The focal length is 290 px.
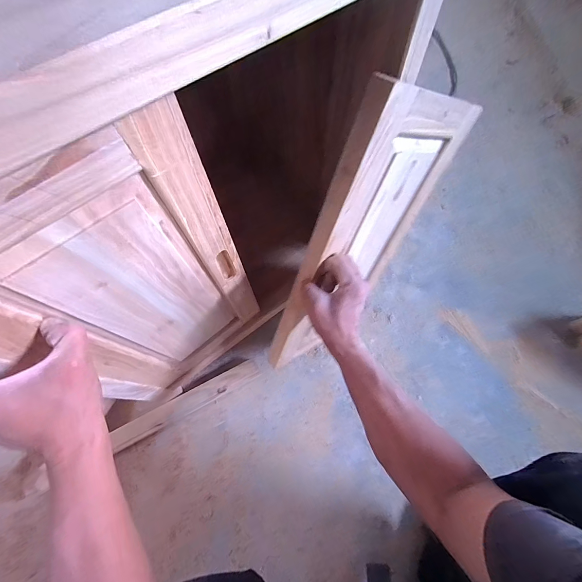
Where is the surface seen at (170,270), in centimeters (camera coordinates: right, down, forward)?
(-13.8, -2.4, 33.7)

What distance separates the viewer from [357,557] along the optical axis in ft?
1.78

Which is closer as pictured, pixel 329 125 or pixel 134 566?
pixel 134 566

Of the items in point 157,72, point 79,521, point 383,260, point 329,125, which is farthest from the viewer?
point 383,260

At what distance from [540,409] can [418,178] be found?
0.58 meters

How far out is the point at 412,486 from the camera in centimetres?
34.0

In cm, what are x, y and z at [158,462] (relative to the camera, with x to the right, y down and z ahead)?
(-28.1, 36.5, 62.2)

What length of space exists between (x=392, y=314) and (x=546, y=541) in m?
0.53

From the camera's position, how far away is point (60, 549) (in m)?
0.22

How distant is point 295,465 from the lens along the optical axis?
2.023 feet

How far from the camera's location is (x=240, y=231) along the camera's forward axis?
34.40 inches

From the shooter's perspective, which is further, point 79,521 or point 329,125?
point 329,125

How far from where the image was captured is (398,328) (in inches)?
28.23

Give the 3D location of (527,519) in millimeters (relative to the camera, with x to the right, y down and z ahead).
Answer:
(201, 194, 249)

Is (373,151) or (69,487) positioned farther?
(373,151)

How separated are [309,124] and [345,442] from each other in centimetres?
64.8

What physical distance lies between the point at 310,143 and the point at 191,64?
433 mm

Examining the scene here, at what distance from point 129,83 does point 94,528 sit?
32.5cm

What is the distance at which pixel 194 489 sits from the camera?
60.7 cm

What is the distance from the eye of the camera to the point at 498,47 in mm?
1029

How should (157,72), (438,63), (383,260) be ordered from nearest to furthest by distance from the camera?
(157,72), (383,260), (438,63)

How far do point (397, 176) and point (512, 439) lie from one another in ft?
1.94

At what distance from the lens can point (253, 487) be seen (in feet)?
1.97
